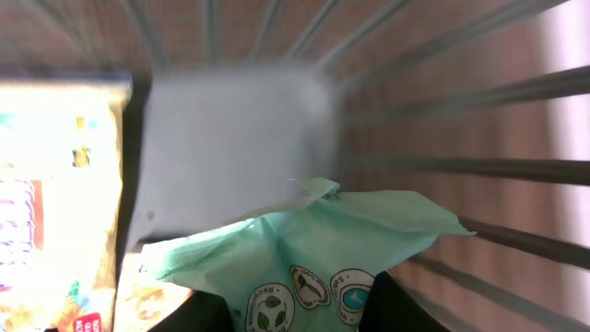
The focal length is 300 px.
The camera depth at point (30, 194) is 19.8 cm.
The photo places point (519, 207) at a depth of 15.1 cm.
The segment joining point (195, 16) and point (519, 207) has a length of 19.8 cm.
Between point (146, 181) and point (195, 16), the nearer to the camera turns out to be point (195, 16).
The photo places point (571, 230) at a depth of 13.3 cm.
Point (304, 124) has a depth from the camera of 29.5 cm.
